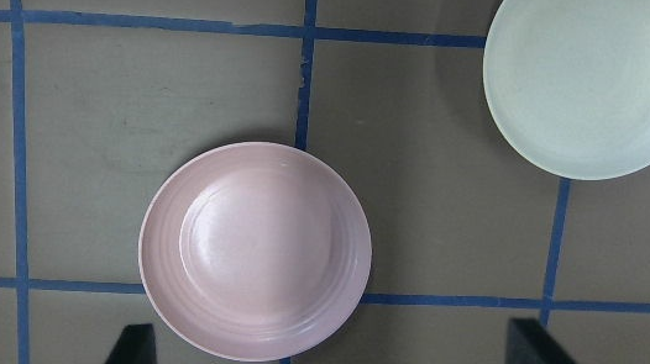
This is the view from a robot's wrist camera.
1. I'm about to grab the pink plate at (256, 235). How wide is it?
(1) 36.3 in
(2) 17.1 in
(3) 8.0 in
(3)
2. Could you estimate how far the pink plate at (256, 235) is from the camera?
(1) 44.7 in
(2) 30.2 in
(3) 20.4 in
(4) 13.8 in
(3)
